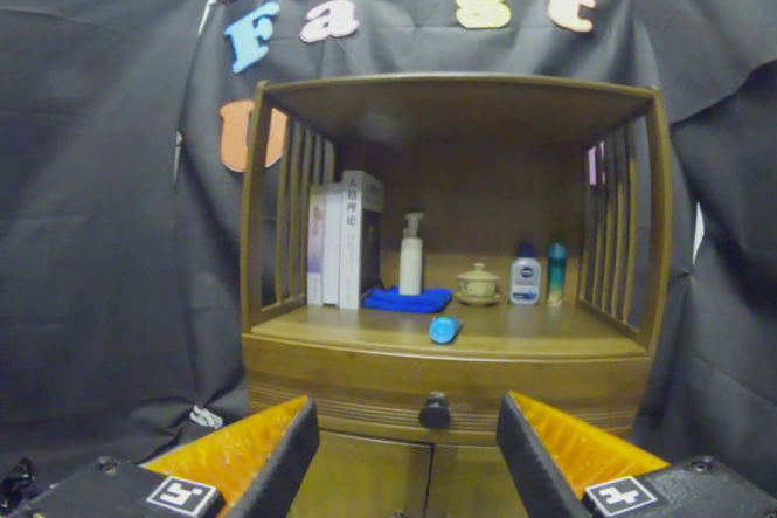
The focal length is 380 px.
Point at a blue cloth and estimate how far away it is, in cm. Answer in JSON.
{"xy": [383, 298], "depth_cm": 66.1}
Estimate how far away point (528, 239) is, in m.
0.758
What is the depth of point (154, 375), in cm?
96.6
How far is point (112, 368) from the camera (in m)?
0.807
